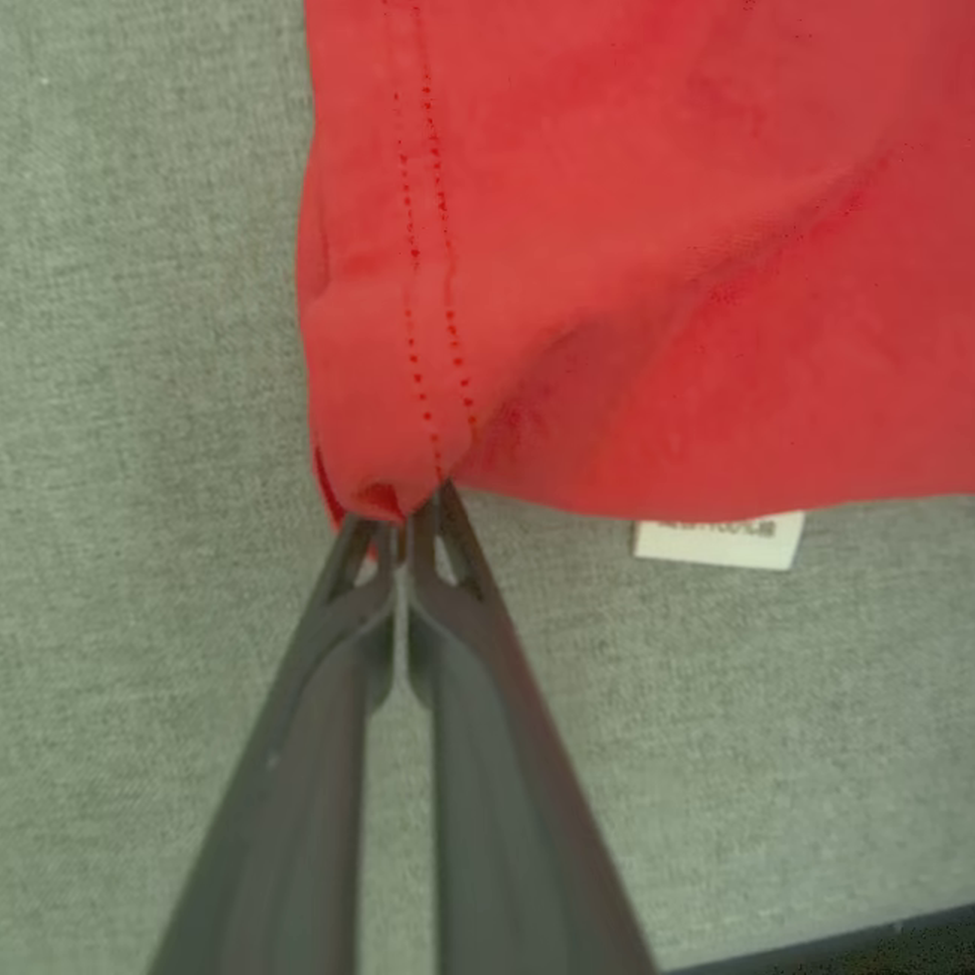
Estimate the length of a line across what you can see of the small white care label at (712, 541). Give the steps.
Physical size ≈ 2.6 cm
Edge pixels: (630, 541), (799, 541)
Size in pixels = 799 − 630 = 169 px
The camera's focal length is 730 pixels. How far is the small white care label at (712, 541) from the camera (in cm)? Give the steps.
Distance = focal length × physical size / size in pixels = 730 × 2.6 / 169 = 11.2 cm
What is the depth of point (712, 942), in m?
0.12
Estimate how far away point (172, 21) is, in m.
0.12
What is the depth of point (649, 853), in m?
0.12
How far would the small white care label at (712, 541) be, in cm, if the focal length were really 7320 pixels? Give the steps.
Distance = focal length × physical size / size in pixels = 7320 × 2.6 / 169 = 112.6 cm
